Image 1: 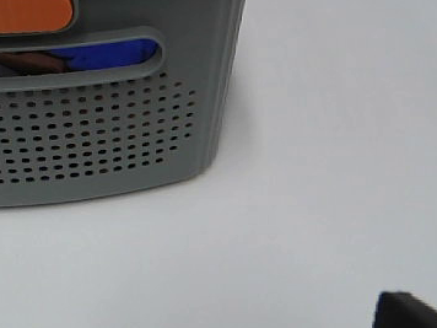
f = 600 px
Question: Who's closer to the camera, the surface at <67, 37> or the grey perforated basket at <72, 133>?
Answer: The surface at <67, 37>.

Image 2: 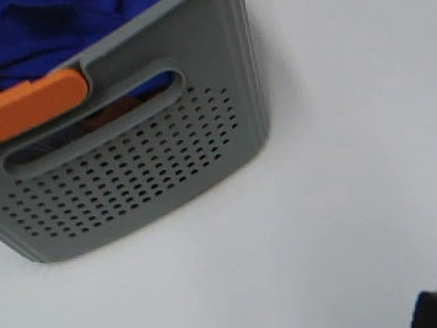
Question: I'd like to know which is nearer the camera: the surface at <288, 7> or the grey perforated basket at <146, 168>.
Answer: The grey perforated basket at <146, 168>.

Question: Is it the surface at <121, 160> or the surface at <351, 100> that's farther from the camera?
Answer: The surface at <351, 100>.

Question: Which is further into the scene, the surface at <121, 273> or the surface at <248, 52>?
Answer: The surface at <121, 273>.

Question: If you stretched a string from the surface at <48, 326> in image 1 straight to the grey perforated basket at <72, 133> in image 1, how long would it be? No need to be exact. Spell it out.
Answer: One hundred twenty-five millimetres.

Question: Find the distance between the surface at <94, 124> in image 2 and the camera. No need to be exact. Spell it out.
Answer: Three hundred seventy-nine millimetres.

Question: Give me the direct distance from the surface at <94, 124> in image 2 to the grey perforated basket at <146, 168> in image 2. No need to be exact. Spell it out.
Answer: Fifty-five millimetres.

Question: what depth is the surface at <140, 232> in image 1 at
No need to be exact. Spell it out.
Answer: Four hundred thirty-seven millimetres.

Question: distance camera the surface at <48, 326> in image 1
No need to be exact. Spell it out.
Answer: Three hundred eighty-one millimetres.

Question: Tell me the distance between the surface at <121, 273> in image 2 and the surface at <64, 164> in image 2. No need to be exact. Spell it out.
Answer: One hundred twenty-one millimetres.

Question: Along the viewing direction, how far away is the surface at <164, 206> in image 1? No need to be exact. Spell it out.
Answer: Four hundred fifty-six millimetres.

